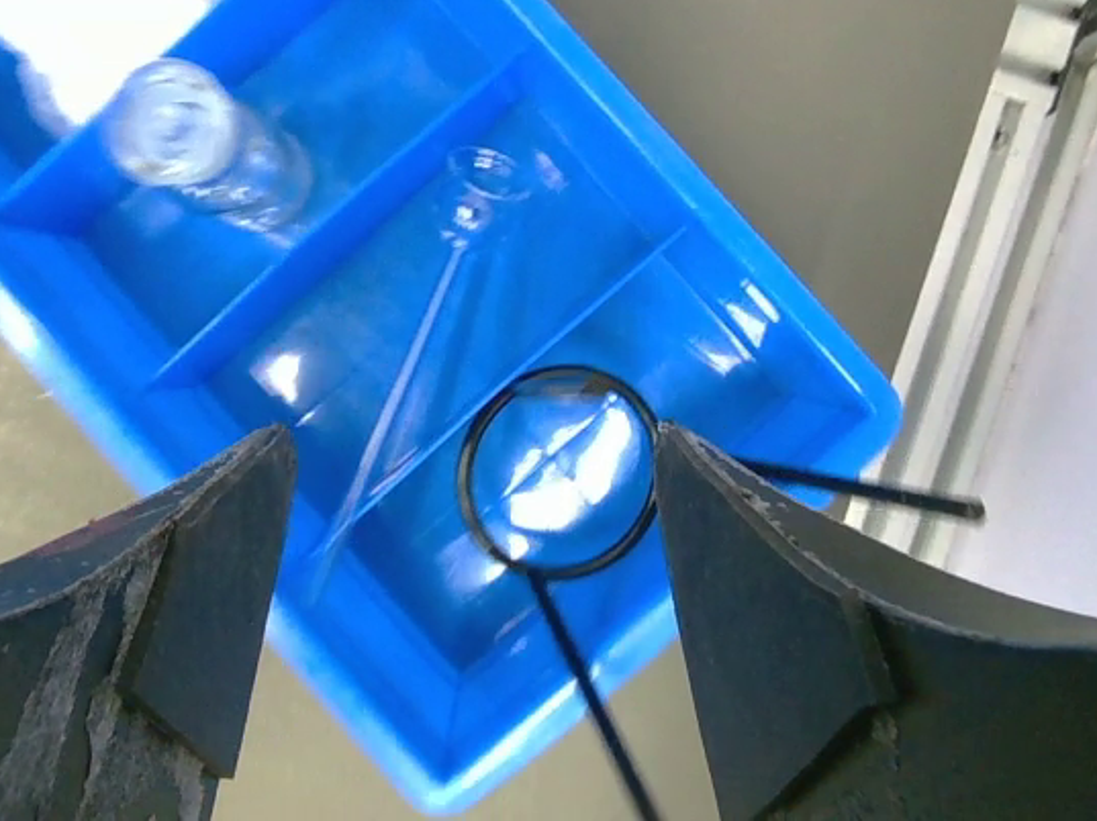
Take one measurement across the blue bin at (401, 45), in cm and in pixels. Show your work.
Actual size ≈ 19.6 cm
Opposite edges: (84, 426), (554, 13)
Apparent size = sqrt((554 - 84)^2 + (426 - 13)^2) = 626 px
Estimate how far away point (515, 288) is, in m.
0.330
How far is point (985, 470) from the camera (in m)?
0.363
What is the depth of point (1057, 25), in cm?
34.7
